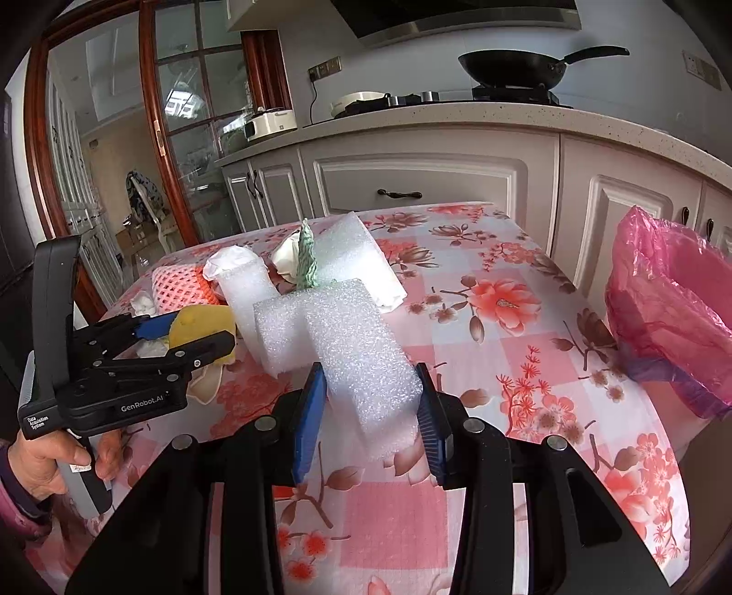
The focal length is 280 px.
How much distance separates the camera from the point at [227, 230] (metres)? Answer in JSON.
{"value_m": 1.617}
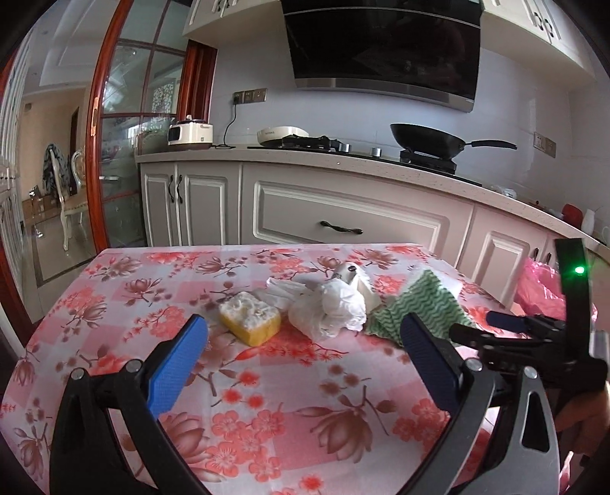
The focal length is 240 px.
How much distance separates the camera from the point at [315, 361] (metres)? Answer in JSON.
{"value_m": 0.228}
